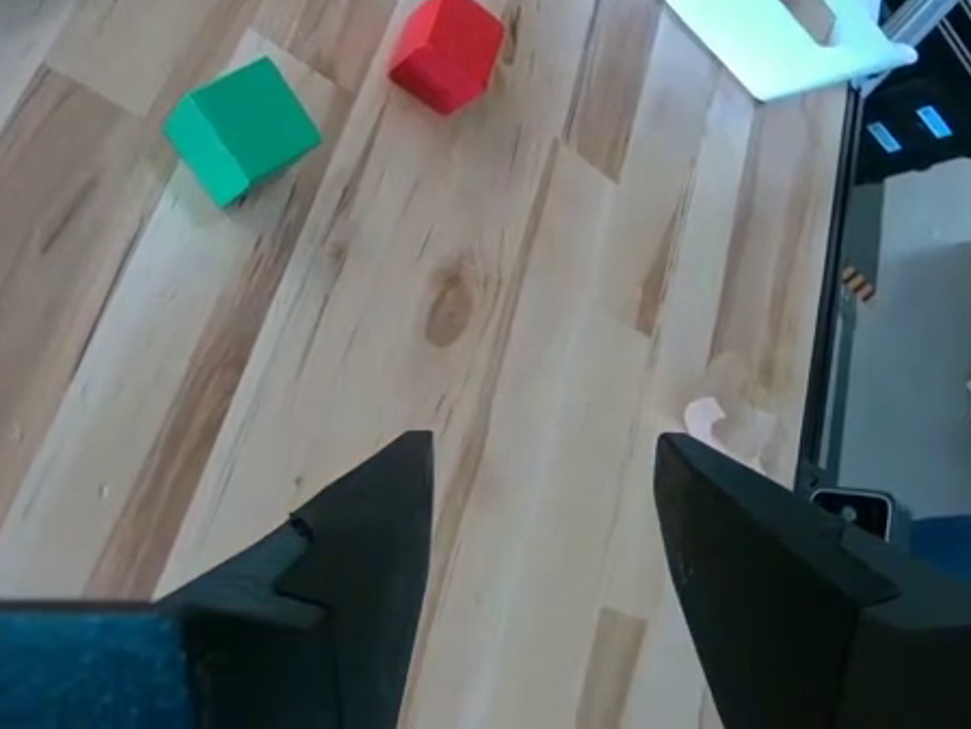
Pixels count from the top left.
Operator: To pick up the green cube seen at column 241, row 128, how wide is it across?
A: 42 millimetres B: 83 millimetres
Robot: A
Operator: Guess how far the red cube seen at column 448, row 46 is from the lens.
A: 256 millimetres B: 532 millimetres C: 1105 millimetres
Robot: A
